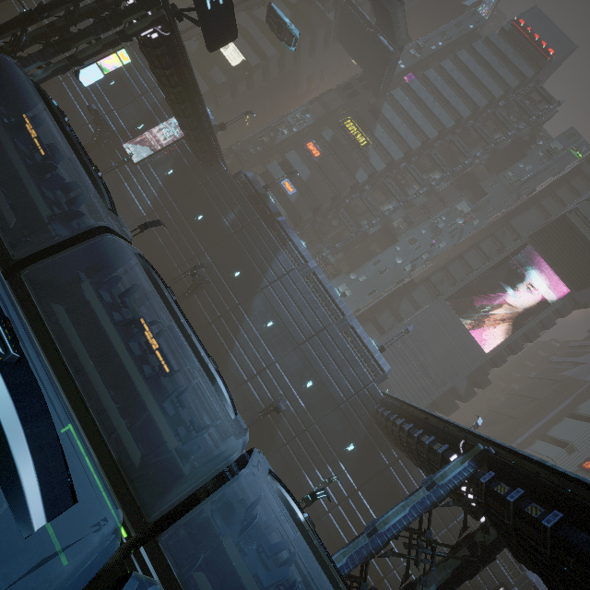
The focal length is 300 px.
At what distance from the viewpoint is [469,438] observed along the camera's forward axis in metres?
13.3

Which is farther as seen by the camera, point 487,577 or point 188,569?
point 487,577

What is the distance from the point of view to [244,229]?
27656 millimetres

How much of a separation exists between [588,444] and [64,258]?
2518 inches

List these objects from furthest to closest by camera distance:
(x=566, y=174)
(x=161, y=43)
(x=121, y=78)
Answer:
(x=566, y=174) > (x=121, y=78) > (x=161, y=43)

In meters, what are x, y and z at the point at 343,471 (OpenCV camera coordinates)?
(3.89, 14.20, 23.73)

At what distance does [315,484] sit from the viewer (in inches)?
926

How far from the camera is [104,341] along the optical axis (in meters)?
10.9

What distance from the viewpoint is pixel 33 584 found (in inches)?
296

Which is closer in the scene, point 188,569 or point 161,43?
point 188,569

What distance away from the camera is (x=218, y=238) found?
2759 cm

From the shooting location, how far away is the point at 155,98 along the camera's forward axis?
30.4 metres

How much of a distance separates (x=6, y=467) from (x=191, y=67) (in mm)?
22803

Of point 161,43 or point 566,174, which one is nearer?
point 161,43

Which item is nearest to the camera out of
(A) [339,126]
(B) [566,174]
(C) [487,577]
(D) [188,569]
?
(D) [188,569]

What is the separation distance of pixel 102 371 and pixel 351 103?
4857 centimetres

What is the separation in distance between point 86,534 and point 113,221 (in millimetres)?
26831

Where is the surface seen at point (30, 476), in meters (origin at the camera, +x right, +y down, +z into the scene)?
(-2.39, 1.64, 2.67)

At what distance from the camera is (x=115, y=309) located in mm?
10297

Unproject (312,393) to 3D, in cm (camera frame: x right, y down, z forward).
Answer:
(153, 834, 2505)

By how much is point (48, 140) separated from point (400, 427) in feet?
119

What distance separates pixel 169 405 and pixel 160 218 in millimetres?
23389

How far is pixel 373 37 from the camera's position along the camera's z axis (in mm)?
37781
